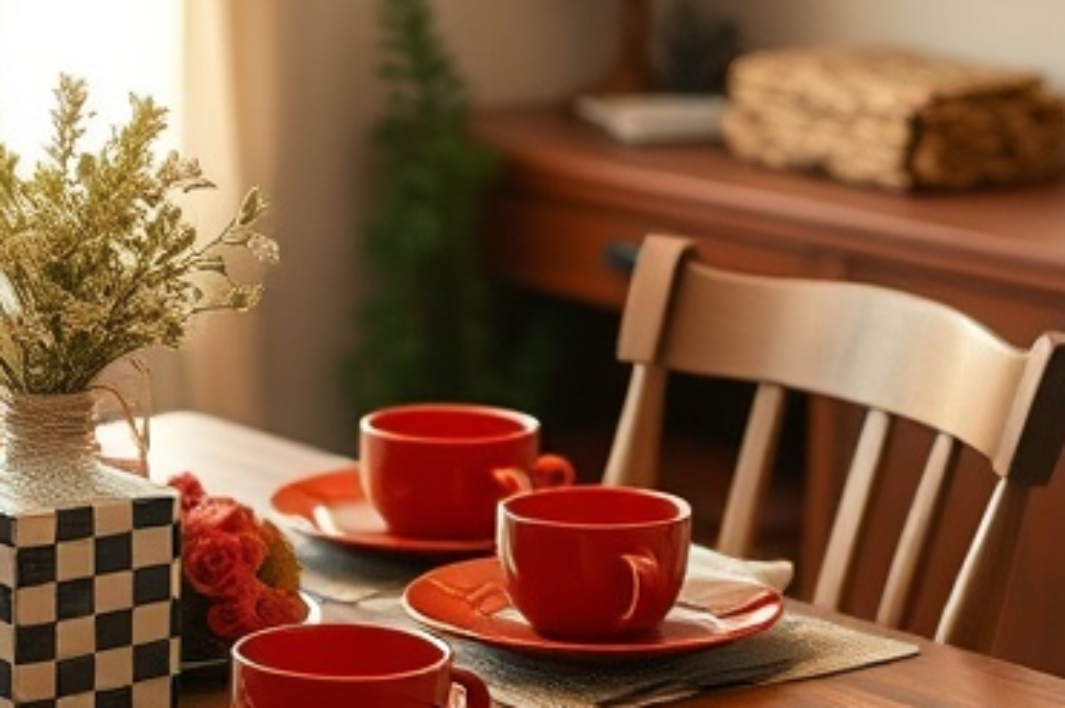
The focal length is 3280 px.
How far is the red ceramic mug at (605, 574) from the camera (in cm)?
204.9
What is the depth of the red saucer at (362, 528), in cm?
239.3
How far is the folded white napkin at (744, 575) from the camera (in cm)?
222.3
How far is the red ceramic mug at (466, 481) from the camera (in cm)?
231.1
